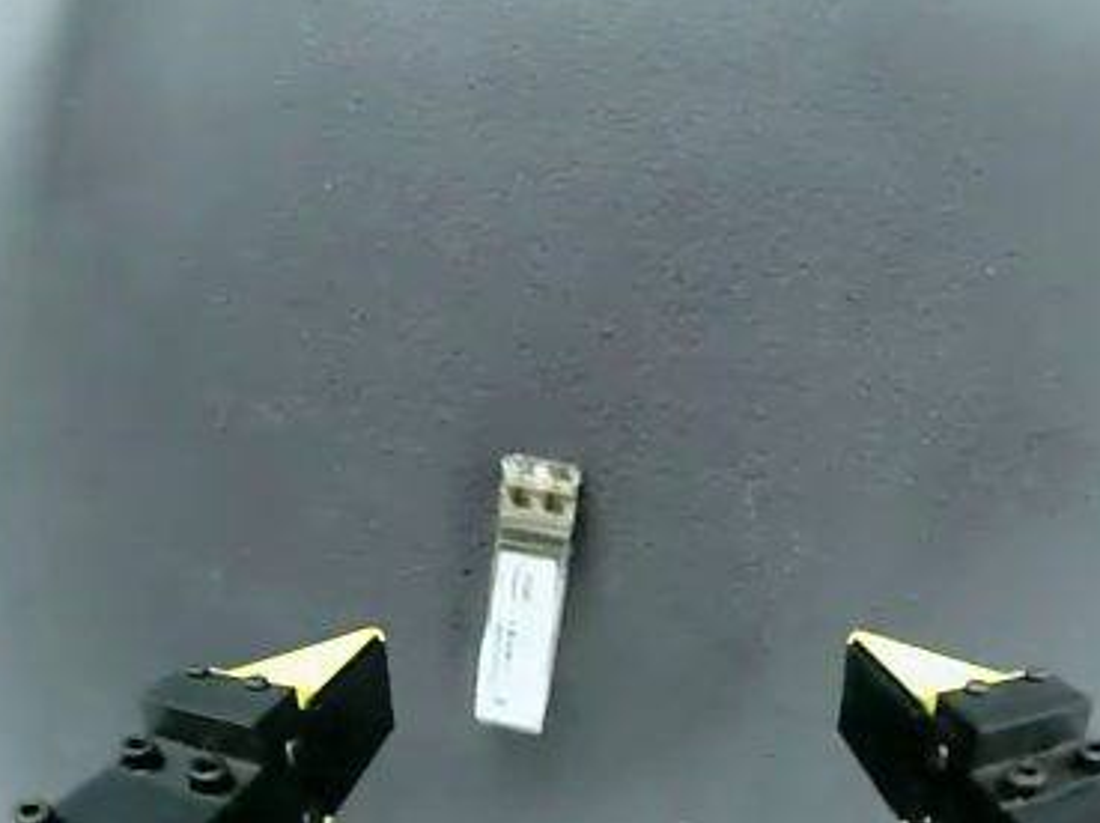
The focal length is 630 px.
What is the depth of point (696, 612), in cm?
12.2
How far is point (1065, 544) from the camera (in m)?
0.120
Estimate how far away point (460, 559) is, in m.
0.124
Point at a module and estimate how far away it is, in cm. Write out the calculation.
Pixel: (520, 594)
Opposite edges: (490, 589), (564, 599)
Apparent size = sqrt((564 - 490)^2 + (599 - 589)^2) = 75 px
Real size: about 1.4 cm
Depth = focal length * real size / apparent size = 630 * 1.4 / 75 = 11.8 cm
